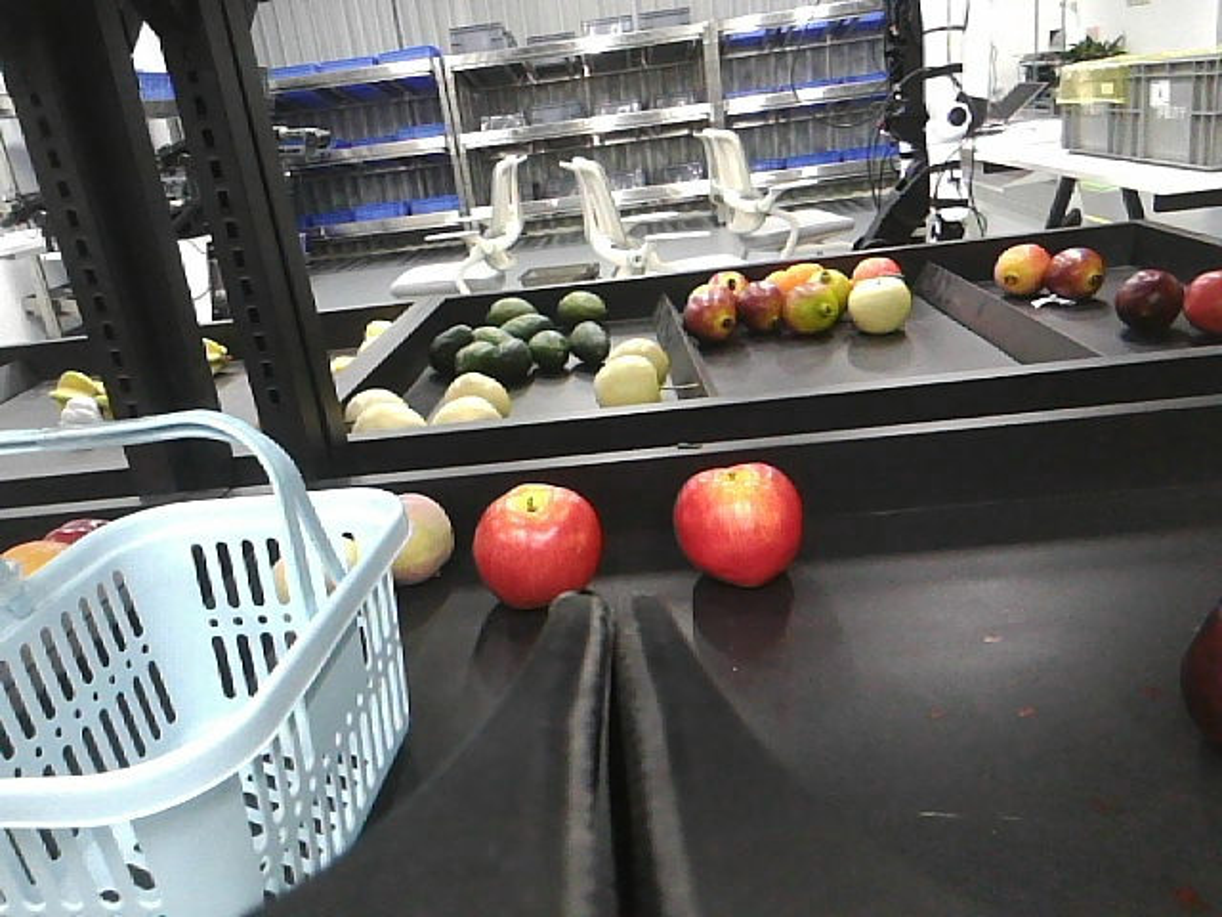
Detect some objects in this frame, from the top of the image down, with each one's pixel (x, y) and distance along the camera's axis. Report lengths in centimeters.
red apple: [873, 266], 144.4 cm
red apple: [1018, 270], 138.5 cm
red apple: [1075, 274], 132.1 cm
red apple: [1203, 295], 109.2 cm
red apple: [1148, 300], 113.9 cm
red apple: [760, 304], 137.3 cm
red apple: [812, 306], 133.2 cm
red apple: [709, 314], 134.4 cm
red apple: [741, 524], 67.8 cm
red apple: [69, 532], 81.6 cm
red apple: [537, 543], 68.5 cm
orange fruit: [31, 556], 72.9 cm
white plastic basket: [205, 703], 61.9 cm

